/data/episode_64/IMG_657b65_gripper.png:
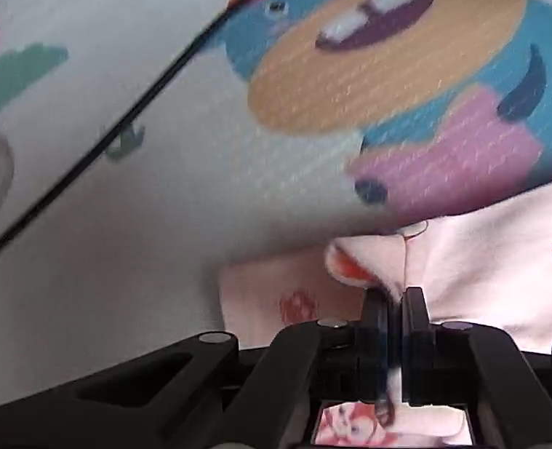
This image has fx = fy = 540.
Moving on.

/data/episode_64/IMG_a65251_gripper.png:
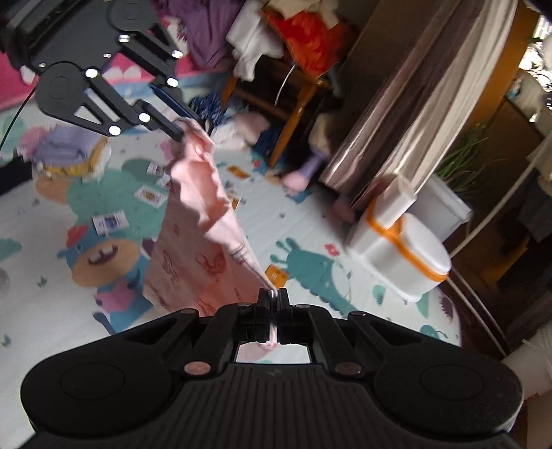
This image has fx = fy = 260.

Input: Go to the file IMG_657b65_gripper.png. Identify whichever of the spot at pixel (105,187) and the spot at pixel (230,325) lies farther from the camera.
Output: spot at pixel (105,187)
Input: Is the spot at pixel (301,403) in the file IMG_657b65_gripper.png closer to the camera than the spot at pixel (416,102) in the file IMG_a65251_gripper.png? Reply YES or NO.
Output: YES
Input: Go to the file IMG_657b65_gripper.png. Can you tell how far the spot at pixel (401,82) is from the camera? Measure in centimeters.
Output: 26.0
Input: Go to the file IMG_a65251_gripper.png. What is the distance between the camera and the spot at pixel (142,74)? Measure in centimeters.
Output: 76.6
